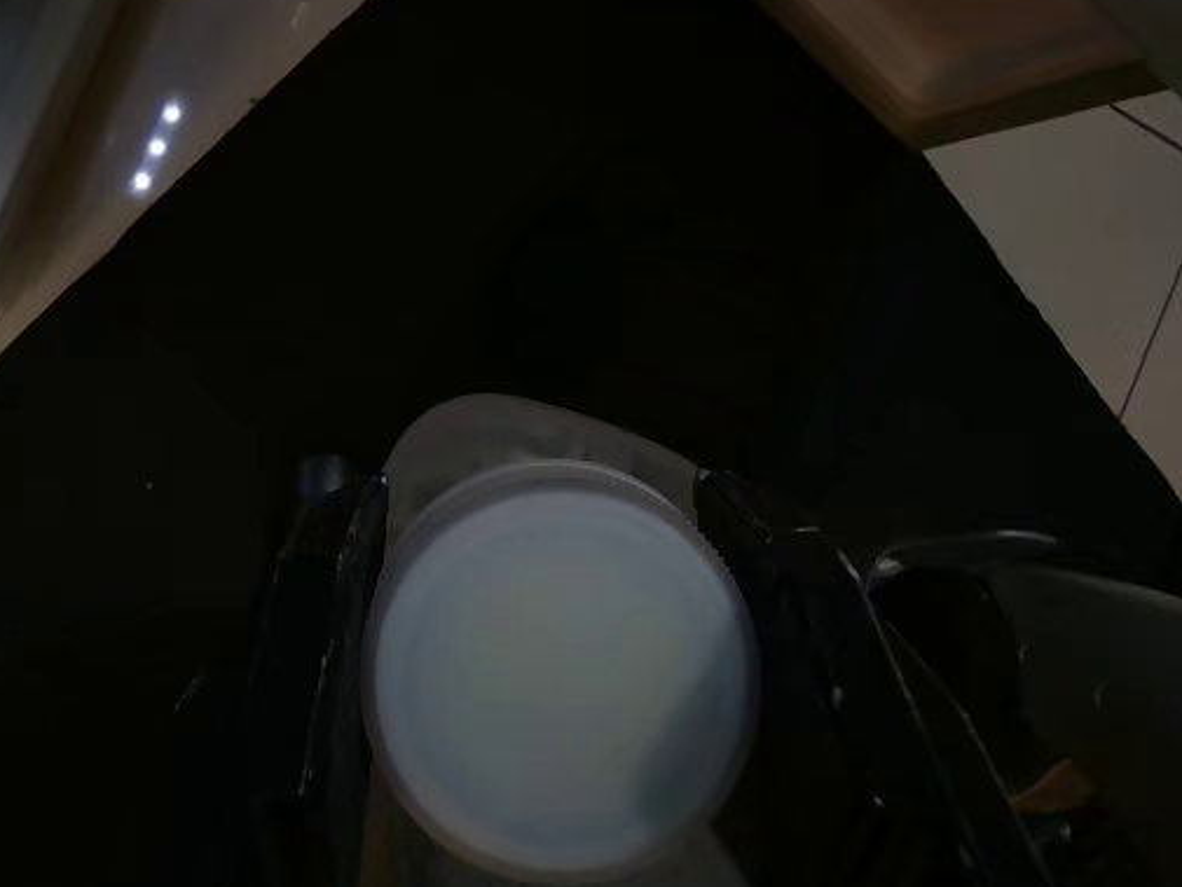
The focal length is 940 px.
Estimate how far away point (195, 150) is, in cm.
55.1
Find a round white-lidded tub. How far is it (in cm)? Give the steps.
Location: (558, 658)
Endpoints: (559, 462), (559, 881)
Apparent size = 881 - 462 = 419 px
Physical size ~ 3.5 cm
Depth = focal length * physical size / apparent size = 940 * 3.5 / 419 = 7.9 cm
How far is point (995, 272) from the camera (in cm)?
70.2
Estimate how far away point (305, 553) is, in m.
0.086
